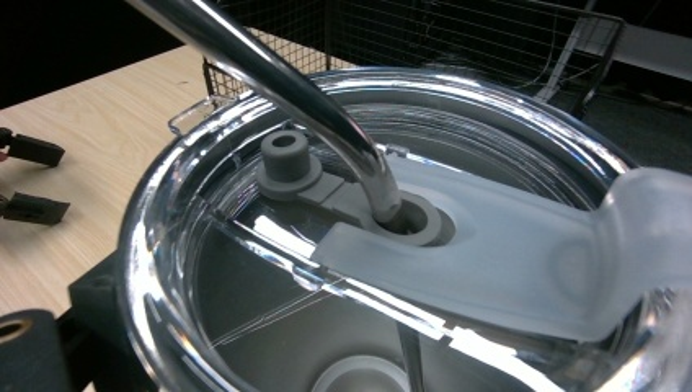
lens-to-surface at column 36, row 289 distance	28 centimeters
the surface at column 75, row 126/the surface at column 66, row 224 farther from lens	the surface at column 75, row 126
depth reading for the surface at column 638, row 108	168 centimeters
distance camera to the surface at column 79, row 149	41 centimeters
the surface at column 75, row 111 distance from viewpoint	46 centimeters
the surface at column 137, row 149 depth estimate	41 centimeters
measured distance the surface at column 638, row 108 to the surface at column 36, row 289	221 centimeters
